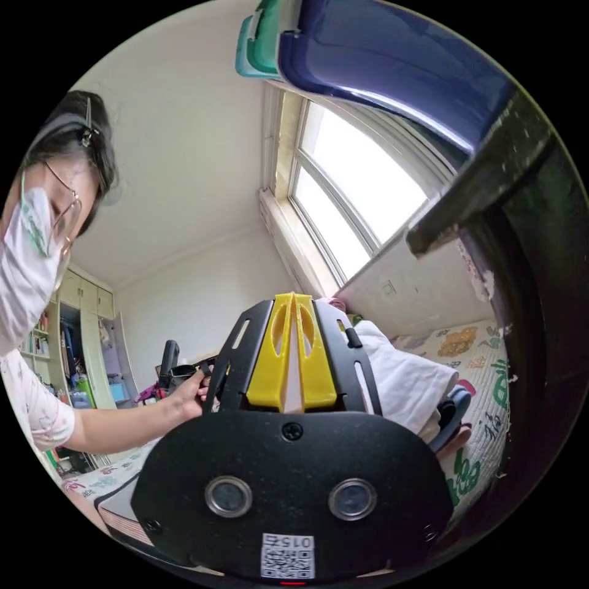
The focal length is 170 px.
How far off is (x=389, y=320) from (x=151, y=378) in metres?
4.61

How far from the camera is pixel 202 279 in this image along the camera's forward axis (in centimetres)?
354.2

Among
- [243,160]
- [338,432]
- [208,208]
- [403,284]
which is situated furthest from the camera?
[208,208]

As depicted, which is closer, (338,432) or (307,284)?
(338,432)

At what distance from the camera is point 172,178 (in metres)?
1.97

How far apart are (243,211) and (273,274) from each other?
1.56 meters

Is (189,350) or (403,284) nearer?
(403,284)

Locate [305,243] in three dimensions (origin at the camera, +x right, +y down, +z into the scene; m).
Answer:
(0.177, -0.973, 2.850)

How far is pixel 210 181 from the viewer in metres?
2.42

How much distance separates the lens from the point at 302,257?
278.3 cm

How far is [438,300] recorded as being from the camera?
1.03 metres

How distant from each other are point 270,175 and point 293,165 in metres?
0.56

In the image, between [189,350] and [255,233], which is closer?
[189,350]

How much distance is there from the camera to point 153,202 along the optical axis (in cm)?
212.1

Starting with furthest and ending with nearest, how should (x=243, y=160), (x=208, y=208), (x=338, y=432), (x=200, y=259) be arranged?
(x=200, y=259), (x=208, y=208), (x=243, y=160), (x=338, y=432)

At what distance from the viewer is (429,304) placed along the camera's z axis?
1.12m

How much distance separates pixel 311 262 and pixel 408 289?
1.72 m

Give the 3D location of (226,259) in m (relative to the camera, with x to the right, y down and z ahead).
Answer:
(-1.577, -0.942, 3.708)

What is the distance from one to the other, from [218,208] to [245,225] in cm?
87.5

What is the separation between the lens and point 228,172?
2.43 metres

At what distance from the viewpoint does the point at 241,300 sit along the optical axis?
3.55m

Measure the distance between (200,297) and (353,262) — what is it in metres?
3.11

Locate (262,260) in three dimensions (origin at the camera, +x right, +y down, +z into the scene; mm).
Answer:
(-729, -901, 3792)
